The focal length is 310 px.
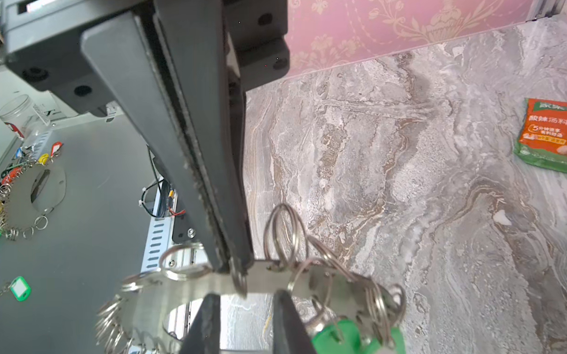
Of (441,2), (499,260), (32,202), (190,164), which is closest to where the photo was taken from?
(190,164)

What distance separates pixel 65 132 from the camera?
736mm

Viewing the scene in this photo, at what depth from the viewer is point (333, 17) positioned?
687mm

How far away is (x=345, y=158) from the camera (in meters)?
0.562

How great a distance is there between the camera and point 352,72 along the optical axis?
0.688m

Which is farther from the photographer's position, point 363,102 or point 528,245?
point 363,102

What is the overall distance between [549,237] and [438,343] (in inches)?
7.61

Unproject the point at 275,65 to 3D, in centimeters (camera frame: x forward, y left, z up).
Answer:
(15.0, 0.4, 5.2)

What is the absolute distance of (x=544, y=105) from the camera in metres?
0.544

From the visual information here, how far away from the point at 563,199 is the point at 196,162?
0.543 metres

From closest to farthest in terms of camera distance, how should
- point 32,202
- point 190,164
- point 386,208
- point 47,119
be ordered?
point 190,164
point 386,208
point 32,202
point 47,119

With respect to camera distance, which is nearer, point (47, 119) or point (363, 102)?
point (363, 102)

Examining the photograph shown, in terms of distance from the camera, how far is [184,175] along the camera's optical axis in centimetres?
9.2

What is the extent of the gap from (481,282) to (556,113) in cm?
29.4

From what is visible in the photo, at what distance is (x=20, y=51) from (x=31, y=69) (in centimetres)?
1.0

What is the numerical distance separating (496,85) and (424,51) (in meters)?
0.151

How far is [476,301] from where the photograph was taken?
1.379ft

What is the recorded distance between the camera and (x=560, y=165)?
19.31 inches

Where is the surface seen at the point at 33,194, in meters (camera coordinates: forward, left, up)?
(0.618, 0.529, -0.036)

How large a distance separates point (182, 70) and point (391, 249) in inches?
16.92

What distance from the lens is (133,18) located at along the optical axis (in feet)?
0.285

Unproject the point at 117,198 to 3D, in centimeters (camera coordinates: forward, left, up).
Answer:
(58.8, 32.4, -3.9)

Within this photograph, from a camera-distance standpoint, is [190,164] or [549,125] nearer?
[190,164]
